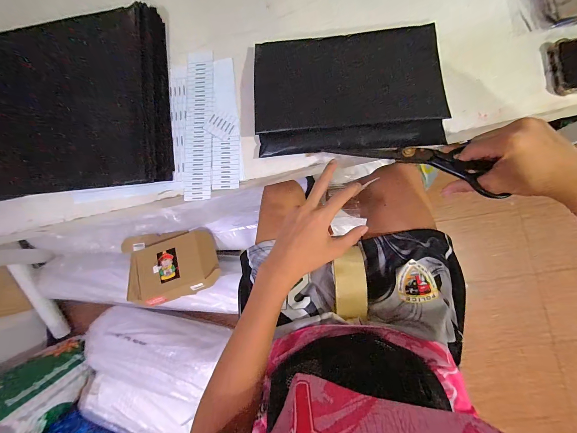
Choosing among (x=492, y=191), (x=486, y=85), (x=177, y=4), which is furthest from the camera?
(x=177, y=4)

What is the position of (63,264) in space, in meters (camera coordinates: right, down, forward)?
(-0.974, 0.208, 1.111)

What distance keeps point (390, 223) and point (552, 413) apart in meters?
1.321

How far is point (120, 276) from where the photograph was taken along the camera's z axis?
1182 mm

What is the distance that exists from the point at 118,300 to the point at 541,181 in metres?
1.532

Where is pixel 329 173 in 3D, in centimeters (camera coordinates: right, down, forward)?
(5.7, -6.1, 36.2)

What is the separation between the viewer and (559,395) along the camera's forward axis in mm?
1056

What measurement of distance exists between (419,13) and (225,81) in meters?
0.318

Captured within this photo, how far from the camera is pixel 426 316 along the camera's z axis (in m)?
0.395

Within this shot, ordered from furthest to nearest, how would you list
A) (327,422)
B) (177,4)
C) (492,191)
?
(177,4) > (492,191) > (327,422)

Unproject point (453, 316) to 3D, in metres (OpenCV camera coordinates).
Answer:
(0.268, 0.162, 0.417)

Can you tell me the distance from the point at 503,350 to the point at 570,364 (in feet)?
0.694

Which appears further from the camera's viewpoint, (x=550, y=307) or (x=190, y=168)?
(x=550, y=307)

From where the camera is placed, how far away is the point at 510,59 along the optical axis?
0.381m

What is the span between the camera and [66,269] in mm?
1125

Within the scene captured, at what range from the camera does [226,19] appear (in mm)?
438

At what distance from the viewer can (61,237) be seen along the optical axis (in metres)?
1.077

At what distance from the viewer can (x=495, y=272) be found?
1.218 m

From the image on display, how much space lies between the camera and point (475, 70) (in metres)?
0.380

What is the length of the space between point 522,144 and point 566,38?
235 millimetres

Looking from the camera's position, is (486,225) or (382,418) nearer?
(382,418)

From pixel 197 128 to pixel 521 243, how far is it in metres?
1.440

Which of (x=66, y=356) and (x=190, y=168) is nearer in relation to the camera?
(x=190, y=168)
